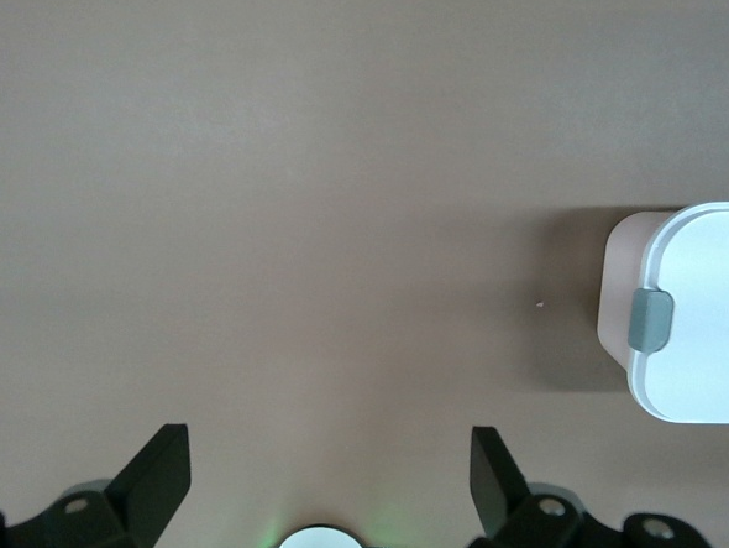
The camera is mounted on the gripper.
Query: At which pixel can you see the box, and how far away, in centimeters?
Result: (690,316), 49 centimeters
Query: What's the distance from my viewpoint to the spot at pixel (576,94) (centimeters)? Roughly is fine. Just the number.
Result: 59
